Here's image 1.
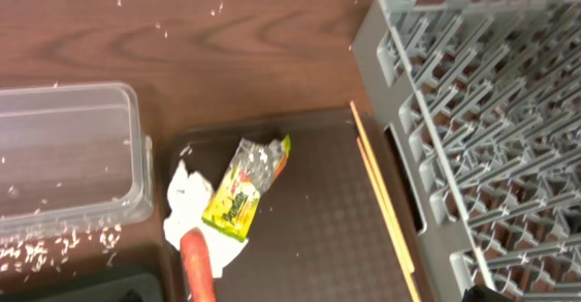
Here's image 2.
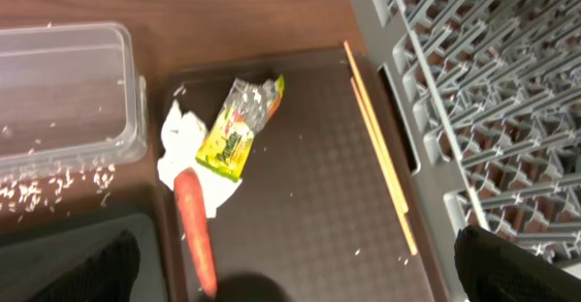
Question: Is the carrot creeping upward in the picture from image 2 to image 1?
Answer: no

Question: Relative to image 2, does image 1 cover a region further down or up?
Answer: up

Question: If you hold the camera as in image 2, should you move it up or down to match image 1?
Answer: up

